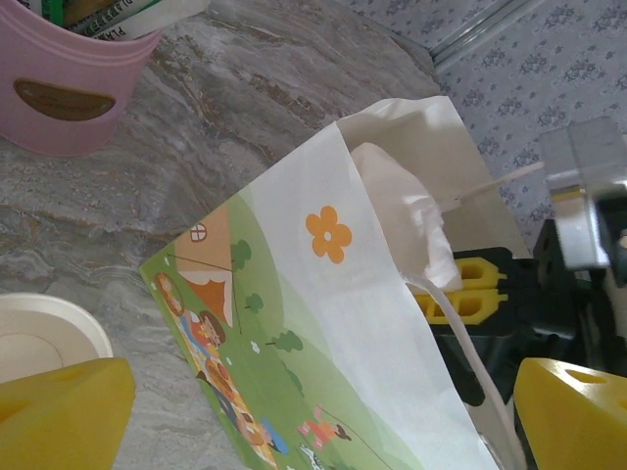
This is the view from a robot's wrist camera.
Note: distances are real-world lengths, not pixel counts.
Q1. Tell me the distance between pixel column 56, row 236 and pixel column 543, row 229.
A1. 35 centimeters

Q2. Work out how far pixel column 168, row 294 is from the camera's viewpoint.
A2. 32 centimeters

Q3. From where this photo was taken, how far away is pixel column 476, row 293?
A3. 17 centimeters

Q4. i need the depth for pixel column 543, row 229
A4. 19 centimeters

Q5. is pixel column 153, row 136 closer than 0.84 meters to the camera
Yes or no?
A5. yes

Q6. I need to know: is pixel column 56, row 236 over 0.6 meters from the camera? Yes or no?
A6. no

